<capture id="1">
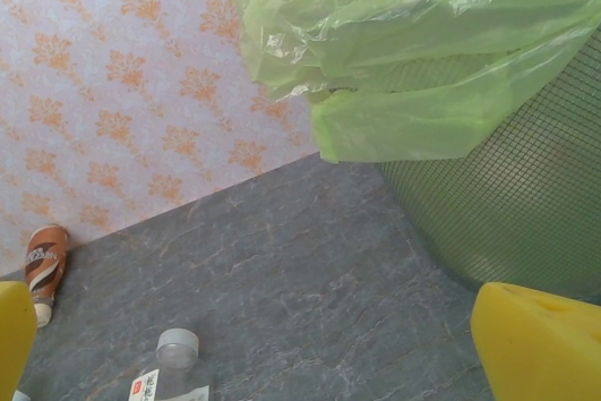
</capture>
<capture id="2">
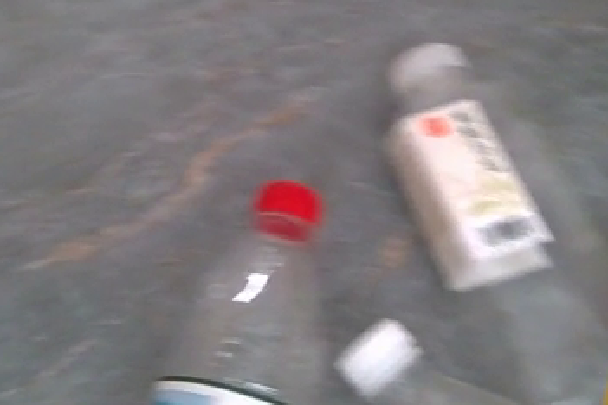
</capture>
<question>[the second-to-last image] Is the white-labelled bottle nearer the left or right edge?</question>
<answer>left</answer>
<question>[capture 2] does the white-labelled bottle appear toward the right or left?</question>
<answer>right</answer>
